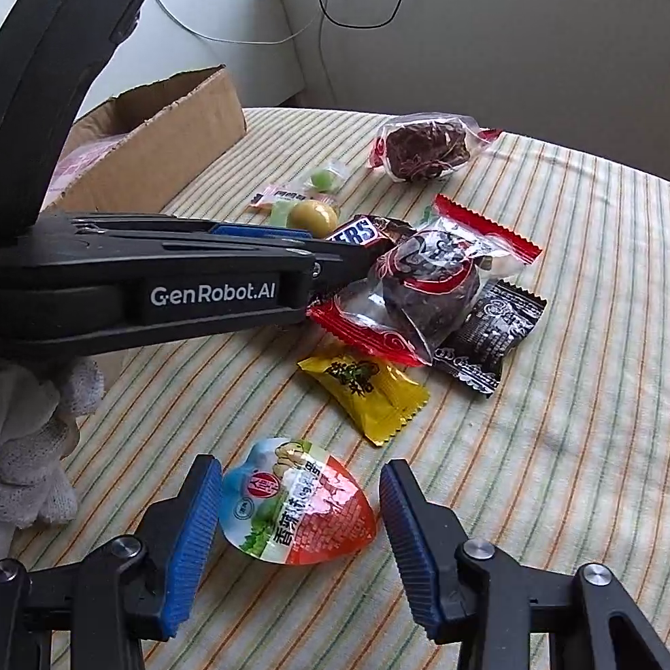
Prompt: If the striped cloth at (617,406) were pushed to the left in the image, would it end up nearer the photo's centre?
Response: yes

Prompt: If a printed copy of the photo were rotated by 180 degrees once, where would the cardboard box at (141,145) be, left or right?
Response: right

